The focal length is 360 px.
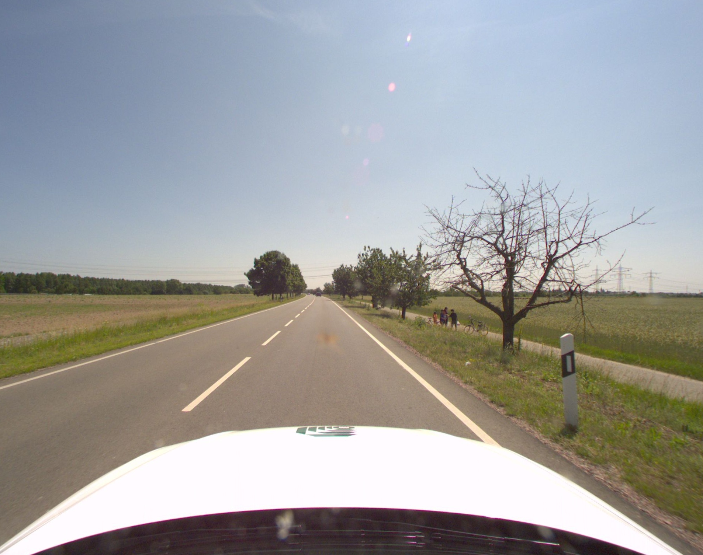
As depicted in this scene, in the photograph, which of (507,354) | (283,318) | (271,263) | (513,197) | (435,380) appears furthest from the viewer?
(271,263)

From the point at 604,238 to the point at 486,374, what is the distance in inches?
244

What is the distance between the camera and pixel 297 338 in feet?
38.8

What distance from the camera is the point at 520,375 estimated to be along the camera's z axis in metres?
7.13

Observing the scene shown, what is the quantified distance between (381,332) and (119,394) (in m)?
9.69

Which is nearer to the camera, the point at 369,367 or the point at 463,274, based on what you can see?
the point at 369,367

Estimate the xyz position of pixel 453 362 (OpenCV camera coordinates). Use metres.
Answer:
(2.24, 1.88, 8.16)

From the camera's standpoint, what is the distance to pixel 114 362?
7.49 meters

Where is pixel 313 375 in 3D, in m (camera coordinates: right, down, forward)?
(-0.74, 1.83, 6.63)

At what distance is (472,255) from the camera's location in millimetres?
14455

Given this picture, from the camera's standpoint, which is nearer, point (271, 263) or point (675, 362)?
point (675, 362)

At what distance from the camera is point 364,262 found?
1543 inches

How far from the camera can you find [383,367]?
728 centimetres

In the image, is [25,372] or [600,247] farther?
[600,247]

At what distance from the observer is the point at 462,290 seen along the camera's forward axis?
12845 mm

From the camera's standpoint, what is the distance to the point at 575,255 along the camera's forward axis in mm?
11222

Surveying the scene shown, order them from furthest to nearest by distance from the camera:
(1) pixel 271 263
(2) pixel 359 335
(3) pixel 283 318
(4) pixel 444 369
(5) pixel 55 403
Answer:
(1) pixel 271 263, (3) pixel 283 318, (2) pixel 359 335, (4) pixel 444 369, (5) pixel 55 403

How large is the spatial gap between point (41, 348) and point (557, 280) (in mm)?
14917

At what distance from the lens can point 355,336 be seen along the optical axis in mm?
12370

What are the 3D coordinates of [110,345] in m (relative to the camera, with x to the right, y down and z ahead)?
(-7.32, 2.05, 10.17)

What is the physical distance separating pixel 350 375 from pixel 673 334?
14.7 metres

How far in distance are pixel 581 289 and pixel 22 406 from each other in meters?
11.6

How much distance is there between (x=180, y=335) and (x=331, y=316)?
12.0 metres
